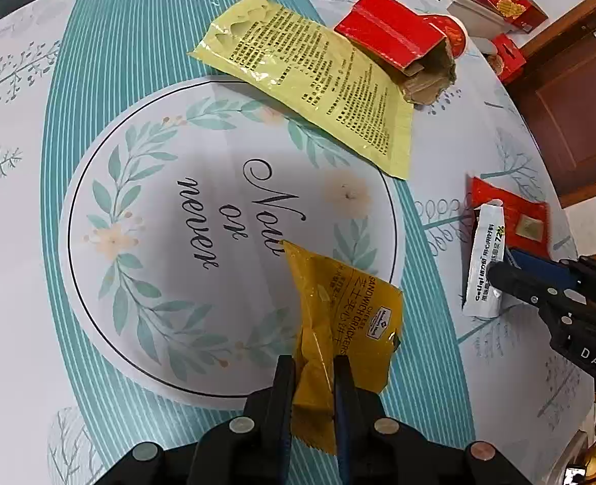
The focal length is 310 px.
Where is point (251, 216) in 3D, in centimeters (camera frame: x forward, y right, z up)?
(16.6, -2.5, 1.4)

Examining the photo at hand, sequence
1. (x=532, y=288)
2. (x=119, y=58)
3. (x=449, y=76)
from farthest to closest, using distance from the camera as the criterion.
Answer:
(x=449, y=76) → (x=119, y=58) → (x=532, y=288)

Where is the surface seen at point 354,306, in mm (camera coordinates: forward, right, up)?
(124, 23, -26)

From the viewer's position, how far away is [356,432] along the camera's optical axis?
7.0 centimetres

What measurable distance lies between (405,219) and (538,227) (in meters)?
0.14

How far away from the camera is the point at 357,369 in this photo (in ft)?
0.39

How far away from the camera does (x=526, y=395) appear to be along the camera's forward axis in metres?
0.19

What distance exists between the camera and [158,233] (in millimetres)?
151

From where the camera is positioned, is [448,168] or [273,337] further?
[448,168]

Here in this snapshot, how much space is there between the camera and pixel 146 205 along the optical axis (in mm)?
153

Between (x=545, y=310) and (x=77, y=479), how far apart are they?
0.28m

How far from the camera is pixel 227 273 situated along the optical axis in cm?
15.5

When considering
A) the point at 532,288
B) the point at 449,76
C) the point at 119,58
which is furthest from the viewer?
the point at 449,76

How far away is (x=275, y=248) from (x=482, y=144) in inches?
8.61

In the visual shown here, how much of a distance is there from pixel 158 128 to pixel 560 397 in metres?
0.41

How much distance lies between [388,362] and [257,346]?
0.06m

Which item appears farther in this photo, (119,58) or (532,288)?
(119,58)

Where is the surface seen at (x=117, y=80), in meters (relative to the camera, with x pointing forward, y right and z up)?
(0.168, -0.122, 0.115)

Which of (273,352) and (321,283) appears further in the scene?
(273,352)

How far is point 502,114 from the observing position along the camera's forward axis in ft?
0.91

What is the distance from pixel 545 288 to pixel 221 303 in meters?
0.19

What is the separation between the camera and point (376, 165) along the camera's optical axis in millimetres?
198

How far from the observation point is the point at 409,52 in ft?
0.59
